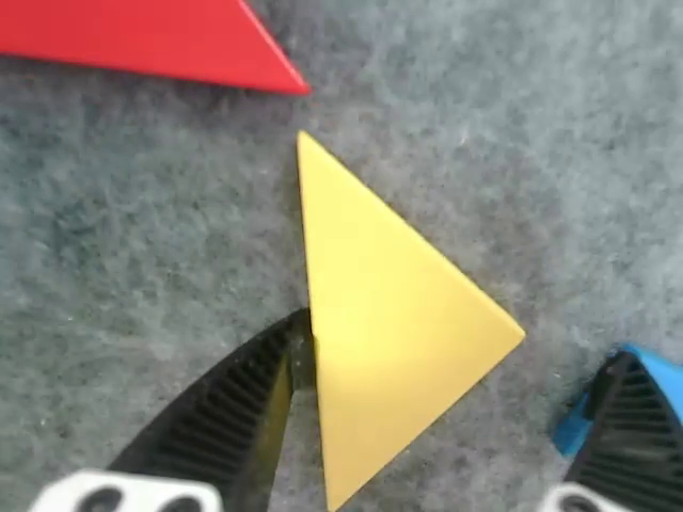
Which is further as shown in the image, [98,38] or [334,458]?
[334,458]

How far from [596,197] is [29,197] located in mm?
128

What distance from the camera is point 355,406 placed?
118 mm

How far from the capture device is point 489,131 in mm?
107

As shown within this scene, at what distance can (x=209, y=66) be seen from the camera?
0.297 ft

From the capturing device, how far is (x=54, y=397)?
0.398 ft

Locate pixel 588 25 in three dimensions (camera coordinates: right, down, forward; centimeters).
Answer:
(4.9, -4.8, 10.0)

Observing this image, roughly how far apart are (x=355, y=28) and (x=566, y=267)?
0.249 feet

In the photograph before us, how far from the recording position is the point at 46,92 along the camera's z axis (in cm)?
9.6

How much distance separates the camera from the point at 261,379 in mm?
102

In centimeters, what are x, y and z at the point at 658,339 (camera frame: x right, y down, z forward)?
(8.4, 2.3, 13.2)

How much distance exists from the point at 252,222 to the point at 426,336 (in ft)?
0.158

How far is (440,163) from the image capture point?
109 millimetres

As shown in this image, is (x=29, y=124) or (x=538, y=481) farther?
(x=538, y=481)

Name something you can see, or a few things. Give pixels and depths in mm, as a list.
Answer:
- yellow triangle (374,268): 107 mm

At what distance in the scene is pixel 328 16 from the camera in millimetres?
96

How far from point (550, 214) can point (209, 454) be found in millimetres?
90

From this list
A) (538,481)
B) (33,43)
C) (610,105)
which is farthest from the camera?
(538,481)
